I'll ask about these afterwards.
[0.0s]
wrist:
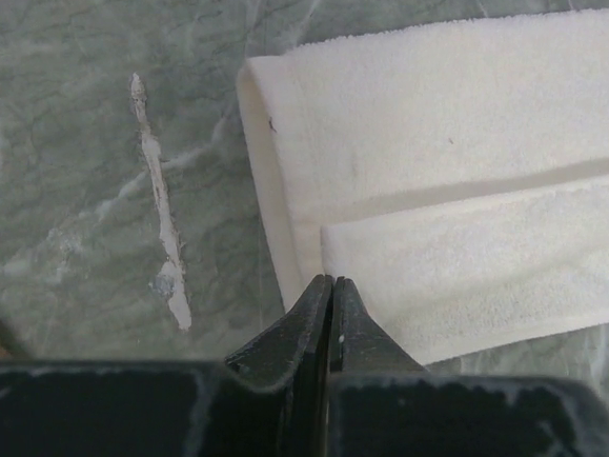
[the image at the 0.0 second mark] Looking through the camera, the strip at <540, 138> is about 20.2 cm away.
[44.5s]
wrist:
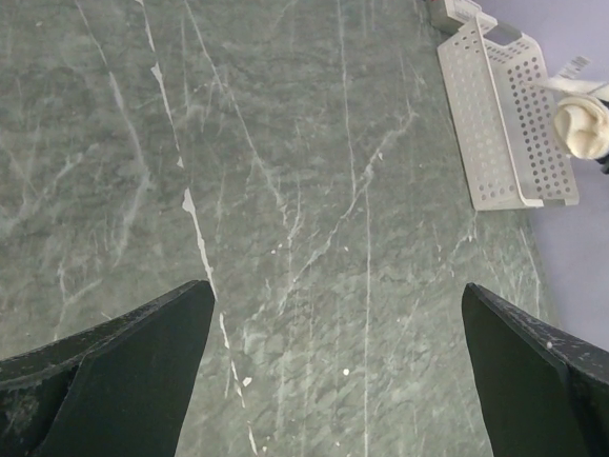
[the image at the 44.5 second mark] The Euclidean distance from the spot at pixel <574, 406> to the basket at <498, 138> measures 61.6 cm.
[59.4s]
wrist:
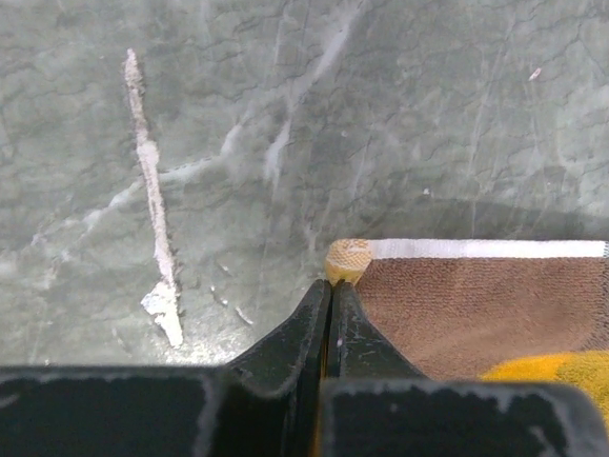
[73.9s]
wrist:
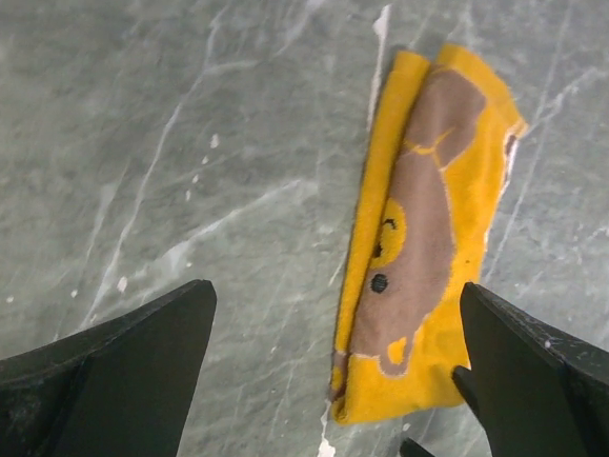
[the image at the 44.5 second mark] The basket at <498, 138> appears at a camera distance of 61.7 cm.
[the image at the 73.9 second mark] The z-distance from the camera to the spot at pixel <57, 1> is 19.6 cm.
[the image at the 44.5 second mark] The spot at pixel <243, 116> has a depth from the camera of 46.3 cm.
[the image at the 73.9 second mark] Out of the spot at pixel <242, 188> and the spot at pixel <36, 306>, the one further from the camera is the spot at pixel <242, 188>.
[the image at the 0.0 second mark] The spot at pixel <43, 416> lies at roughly 3.4 cm from the camera.
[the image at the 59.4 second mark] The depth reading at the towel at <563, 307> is 18.0 cm.
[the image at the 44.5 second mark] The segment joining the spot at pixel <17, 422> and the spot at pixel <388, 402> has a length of 46.8 cm.
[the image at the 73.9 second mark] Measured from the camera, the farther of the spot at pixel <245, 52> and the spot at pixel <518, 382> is the spot at pixel <245, 52>.
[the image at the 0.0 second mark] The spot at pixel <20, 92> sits 18.7 cm from the camera.
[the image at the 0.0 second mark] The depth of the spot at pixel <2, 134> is 18.4 cm.
